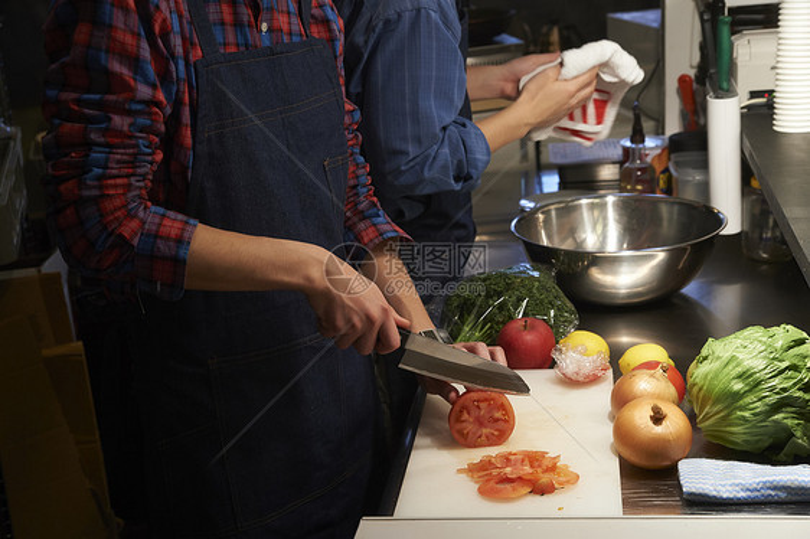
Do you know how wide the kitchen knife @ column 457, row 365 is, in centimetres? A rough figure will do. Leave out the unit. 4
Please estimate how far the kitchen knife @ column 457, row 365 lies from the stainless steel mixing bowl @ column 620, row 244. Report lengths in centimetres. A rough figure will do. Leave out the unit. 57
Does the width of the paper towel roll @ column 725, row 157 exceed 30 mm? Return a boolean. True
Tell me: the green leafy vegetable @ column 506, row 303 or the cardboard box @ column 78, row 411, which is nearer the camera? green leafy vegetable
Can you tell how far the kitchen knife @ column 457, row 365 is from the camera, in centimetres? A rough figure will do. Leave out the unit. 157
